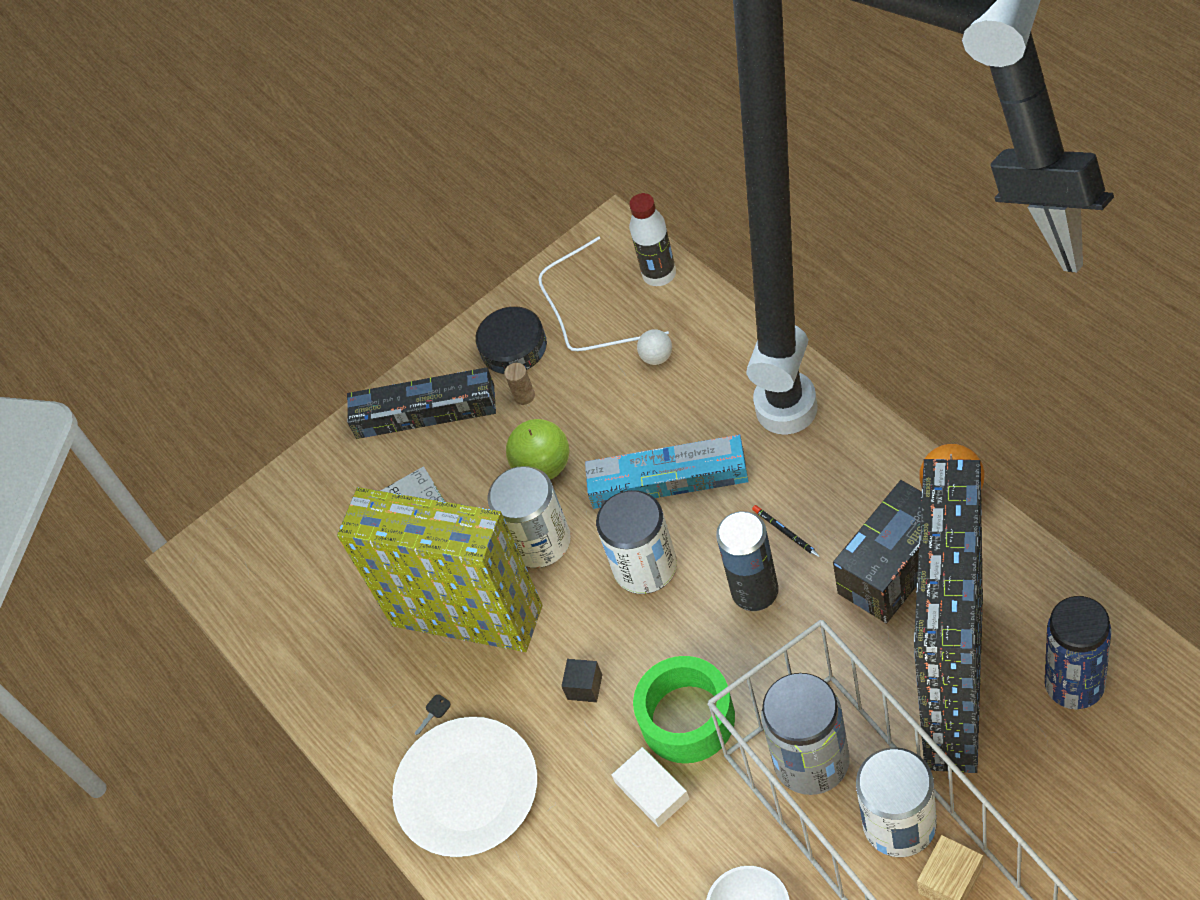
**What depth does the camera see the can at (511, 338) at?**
2.19 m

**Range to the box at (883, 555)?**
1.89 m

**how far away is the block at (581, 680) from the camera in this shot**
1.92 m

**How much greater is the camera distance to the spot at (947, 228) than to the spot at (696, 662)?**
1.13 m

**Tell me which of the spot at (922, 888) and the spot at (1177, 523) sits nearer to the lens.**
the spot at (922, 888)

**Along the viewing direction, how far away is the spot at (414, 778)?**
1.92 m

